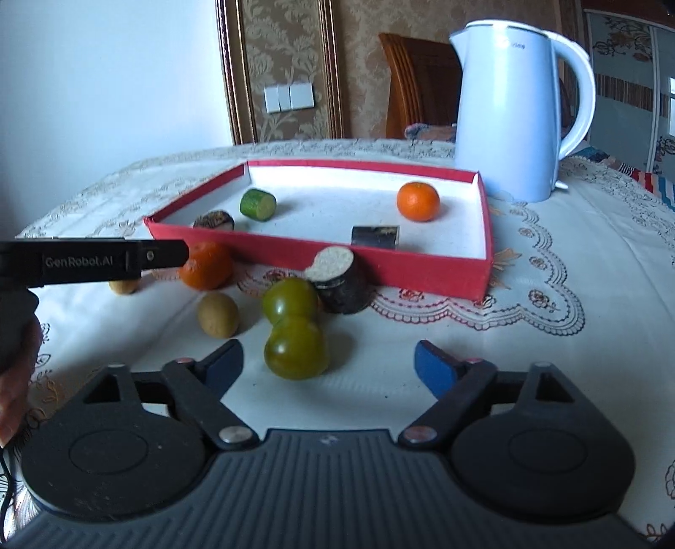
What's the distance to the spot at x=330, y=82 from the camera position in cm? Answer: Around 101 centimeters.
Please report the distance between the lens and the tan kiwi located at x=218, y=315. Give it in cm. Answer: Around 18 centimeters.
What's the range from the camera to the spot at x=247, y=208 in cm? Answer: Around 32 centimeters.
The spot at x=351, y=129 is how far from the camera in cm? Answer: Around 118 centimeters.
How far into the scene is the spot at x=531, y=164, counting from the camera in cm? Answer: Around 32 centimeters.
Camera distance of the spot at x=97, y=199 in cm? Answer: Around 53 centimeters.
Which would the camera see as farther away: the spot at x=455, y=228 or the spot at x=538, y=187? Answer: The spot at x=538, y=187.
